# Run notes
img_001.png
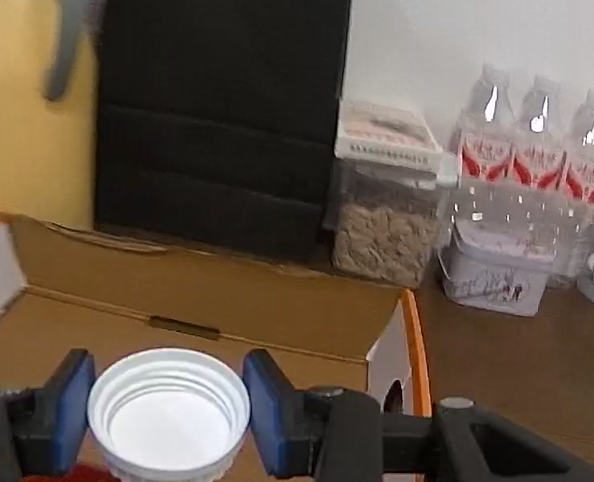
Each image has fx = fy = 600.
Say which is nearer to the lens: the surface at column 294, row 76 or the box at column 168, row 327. the box at column 168, row 327
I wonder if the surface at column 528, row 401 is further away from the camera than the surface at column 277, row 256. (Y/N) N
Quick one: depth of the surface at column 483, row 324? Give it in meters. 0.559 m
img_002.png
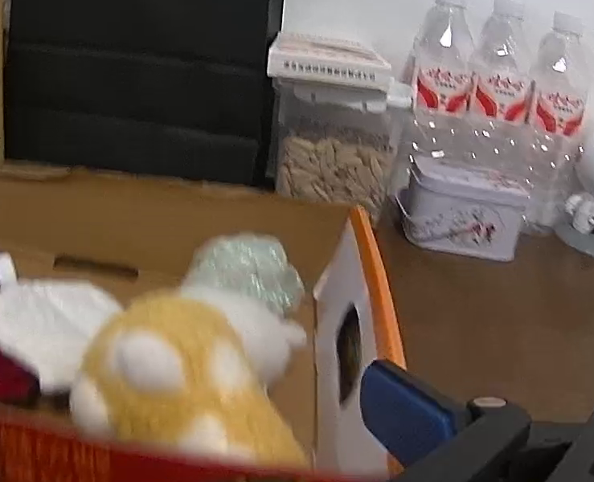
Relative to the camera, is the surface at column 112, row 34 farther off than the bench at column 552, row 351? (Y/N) Y
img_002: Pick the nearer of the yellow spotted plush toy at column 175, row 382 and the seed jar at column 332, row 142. the yellow spotted plush toy
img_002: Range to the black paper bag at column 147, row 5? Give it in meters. 0.489 m
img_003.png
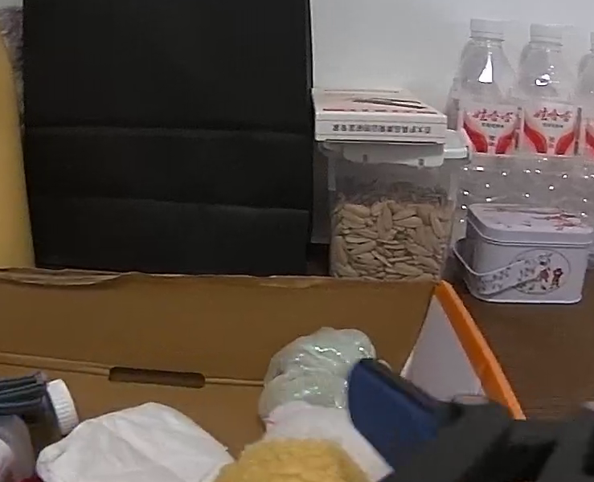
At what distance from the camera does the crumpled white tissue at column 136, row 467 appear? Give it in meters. 0.222 m
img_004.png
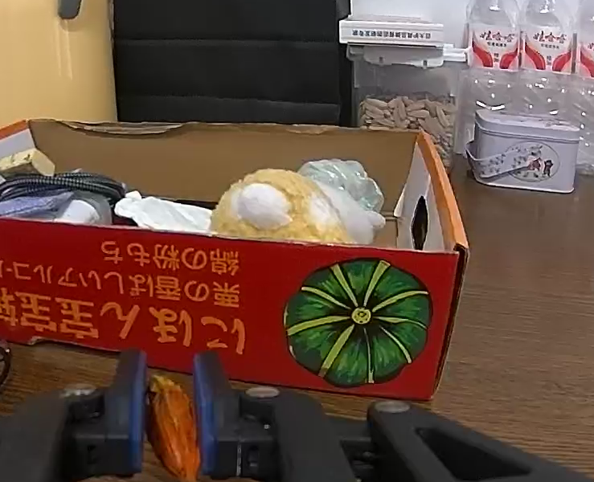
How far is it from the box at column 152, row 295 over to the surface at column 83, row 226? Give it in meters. 0.041 m
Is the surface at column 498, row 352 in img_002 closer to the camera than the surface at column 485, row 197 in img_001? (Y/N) Y
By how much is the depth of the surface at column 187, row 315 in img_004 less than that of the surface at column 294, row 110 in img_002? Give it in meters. 0.249 m
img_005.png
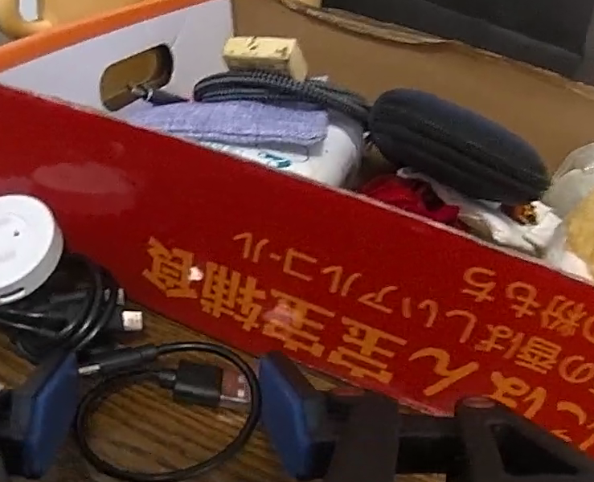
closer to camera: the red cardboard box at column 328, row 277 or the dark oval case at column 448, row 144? the red cardboard box
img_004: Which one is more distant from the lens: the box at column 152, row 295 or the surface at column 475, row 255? the surface at column 475, row 255
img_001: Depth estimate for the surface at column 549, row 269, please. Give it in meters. 0.572 m
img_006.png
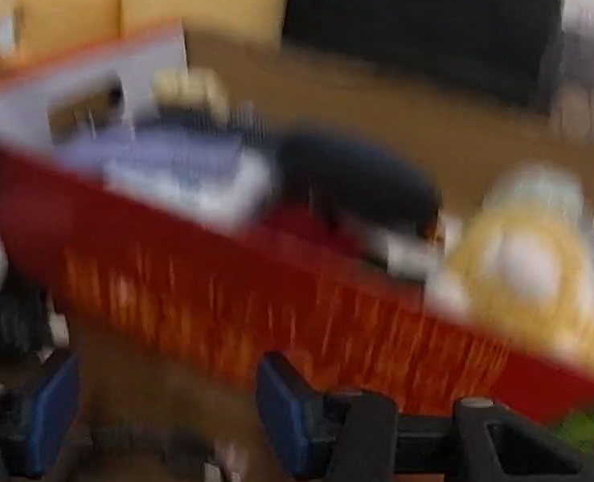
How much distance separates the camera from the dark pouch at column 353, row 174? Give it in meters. 0.237 m
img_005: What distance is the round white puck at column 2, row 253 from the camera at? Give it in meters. 0.173 m
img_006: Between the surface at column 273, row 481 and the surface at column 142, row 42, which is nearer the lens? the surface at column 273, row 481
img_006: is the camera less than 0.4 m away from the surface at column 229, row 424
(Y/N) Y
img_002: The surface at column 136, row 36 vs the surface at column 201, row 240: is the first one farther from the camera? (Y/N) Y
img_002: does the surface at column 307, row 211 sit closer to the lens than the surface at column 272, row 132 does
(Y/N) Y
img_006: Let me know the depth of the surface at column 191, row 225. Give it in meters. 0.176 m
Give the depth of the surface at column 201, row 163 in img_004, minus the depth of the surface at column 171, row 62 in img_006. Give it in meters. 0.077 m
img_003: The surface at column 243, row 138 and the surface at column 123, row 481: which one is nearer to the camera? the surface at column 123, row 481
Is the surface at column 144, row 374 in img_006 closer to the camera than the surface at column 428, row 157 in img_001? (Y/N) Y
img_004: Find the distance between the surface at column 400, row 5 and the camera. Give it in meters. 0.655 m
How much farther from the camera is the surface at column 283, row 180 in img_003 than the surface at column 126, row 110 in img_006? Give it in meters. 0.131 m
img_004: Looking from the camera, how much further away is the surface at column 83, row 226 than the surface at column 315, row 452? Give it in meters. 0.159 m
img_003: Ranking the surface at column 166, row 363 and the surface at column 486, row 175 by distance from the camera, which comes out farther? the surface at column 486, row 175
